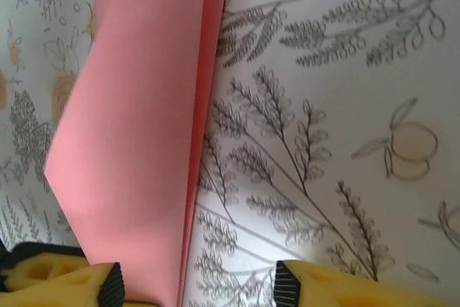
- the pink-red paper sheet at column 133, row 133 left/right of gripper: Left.
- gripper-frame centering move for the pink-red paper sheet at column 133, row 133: 2.1 centimeters left, 3.0 centimeters up.
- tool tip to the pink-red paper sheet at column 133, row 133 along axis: 3.2 centimeters.
